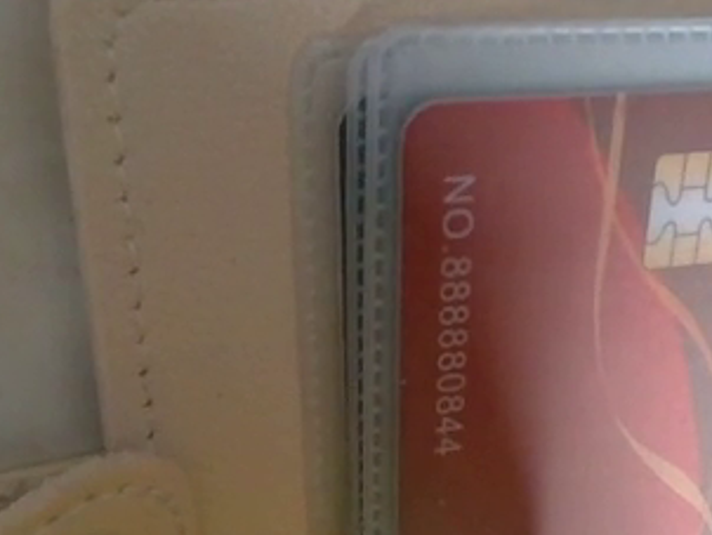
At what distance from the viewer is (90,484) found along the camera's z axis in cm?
7.7

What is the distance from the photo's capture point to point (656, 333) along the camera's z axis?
0.09m

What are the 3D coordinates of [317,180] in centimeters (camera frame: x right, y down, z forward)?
(-0.3, -0.7, 7.6)

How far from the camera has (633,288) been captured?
0.274 feet

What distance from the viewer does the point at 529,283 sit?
0.08 metres

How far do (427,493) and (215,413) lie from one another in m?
0.02

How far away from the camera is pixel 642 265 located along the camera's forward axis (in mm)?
83

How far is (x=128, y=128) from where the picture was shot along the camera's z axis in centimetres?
7.2

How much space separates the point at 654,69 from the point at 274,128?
3.2 centimetres

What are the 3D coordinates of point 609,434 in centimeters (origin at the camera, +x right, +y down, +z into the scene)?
(2.5, 1.6, 8.9)

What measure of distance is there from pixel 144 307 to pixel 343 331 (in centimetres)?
1.7

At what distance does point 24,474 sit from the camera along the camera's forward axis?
79 millimetres

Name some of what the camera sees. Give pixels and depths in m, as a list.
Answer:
- red card [651, 385]: 0.088 m
- card holder [215, 291]: 0.078 m

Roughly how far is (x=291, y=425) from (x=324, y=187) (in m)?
0.02

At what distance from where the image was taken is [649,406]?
8.9 cm
